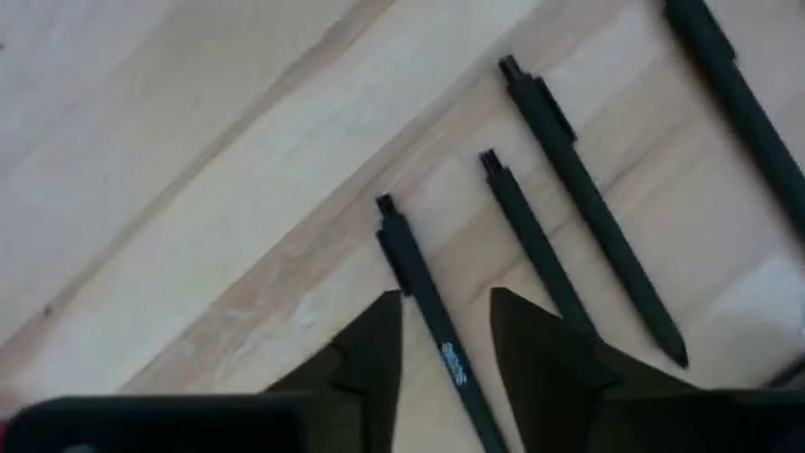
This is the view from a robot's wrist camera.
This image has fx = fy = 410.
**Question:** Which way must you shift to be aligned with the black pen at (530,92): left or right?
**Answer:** Right, as far as I can tell.

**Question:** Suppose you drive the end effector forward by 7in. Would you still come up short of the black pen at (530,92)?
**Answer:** no

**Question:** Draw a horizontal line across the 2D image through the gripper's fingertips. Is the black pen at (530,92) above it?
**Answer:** Yes.

